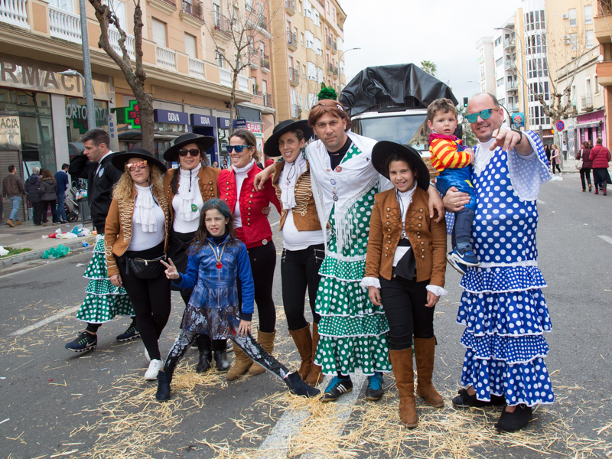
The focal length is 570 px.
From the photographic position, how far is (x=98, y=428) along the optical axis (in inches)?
146

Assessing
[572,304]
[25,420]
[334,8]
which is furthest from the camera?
[334,8]

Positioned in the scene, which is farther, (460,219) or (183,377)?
(183,377)

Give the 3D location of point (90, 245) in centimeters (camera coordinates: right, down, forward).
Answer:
(-501, 39, 1383)

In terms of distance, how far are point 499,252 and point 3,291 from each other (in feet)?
26.1

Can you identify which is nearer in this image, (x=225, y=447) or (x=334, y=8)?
(x=225, y=447)

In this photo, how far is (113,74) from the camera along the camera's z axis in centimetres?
2218

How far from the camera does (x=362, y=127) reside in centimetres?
1191

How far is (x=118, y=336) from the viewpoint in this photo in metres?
5.61

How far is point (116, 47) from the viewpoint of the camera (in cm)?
2205

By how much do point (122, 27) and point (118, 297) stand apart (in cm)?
2063

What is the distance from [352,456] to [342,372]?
72 cm

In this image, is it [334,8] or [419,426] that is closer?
[419,426]

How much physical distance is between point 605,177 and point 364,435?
675 inches

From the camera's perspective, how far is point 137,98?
51.7 ft

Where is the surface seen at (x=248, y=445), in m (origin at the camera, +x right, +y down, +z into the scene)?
(-0.32, 1.23, 3.28)

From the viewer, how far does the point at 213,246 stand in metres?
4.14

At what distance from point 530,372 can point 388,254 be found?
104 centimetres

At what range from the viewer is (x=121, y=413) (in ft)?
12.8

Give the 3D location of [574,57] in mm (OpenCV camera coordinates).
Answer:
(24626, -15749, 50553)

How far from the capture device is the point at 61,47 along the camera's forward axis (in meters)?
18.6

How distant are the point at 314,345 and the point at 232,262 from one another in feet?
2.81

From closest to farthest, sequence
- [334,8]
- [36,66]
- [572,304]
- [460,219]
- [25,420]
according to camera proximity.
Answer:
[460,219] < [25,420] < [572,304] < [36,66] < [334,8]
